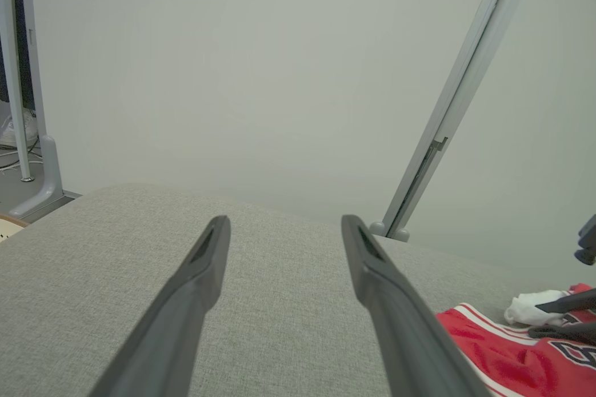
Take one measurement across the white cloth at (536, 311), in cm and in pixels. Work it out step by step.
True size ≈ 3.5 cm
Edges: (536, 325), (537, 292)
Apparent size = √((537 - 536)² + (325 - 292)²) = 33 px
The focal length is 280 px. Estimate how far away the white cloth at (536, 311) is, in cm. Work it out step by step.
Depth = focal length × true size / apparent size = 280 × 3.5 / 33 = 29.7 cm
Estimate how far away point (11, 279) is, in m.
0.233
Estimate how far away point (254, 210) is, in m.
0.430
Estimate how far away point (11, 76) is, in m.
0.833
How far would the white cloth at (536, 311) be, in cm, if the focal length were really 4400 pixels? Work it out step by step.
Depth = focal length × true size / apparent size = 4400 × 3.5 / 33 = 466.7 cm
